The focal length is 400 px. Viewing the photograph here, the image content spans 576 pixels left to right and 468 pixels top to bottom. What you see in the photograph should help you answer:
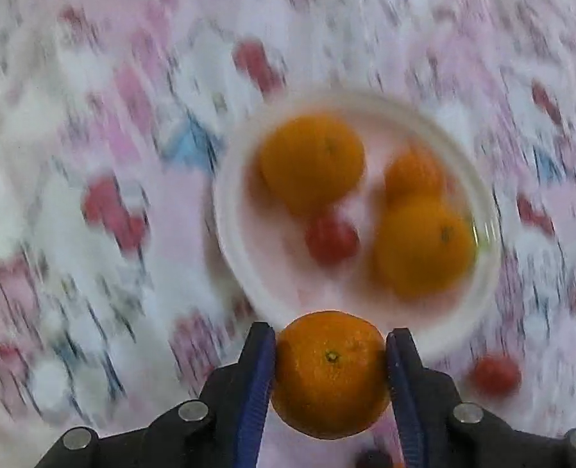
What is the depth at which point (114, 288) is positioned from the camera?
0.194m

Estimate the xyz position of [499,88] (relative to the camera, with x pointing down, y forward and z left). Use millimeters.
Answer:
(-149, 339, -210)

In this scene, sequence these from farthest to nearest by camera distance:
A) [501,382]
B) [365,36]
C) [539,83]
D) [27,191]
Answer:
[539,83] > [365,36] > [501,382] > [27,191]

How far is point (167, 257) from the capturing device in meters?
0.210

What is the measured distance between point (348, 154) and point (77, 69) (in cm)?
18.8

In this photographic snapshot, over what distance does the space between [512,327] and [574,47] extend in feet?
1.475

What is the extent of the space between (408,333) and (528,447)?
0.182 feet

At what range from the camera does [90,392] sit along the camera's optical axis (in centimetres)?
17.4

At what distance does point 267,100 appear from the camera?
0.902ft

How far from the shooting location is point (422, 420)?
7.3 cm

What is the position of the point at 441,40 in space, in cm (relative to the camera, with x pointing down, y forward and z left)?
(-19.2, 33.5, -14.7)

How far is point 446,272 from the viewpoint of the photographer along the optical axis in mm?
219

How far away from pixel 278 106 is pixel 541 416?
0.977 feet

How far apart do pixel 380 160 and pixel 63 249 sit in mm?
221

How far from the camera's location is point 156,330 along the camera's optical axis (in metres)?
0.196

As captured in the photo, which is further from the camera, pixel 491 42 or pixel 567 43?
pixel 567 43

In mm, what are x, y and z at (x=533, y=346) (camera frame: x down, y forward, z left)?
(87, 252, -186)

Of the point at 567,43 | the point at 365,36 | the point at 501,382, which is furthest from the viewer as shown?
the point at 567,43

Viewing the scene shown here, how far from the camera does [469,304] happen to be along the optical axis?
23.8cm

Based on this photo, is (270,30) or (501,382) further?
(270,30)

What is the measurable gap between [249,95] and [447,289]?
0.189m

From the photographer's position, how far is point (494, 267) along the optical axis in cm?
24.7

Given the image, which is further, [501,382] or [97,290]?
[501,382]
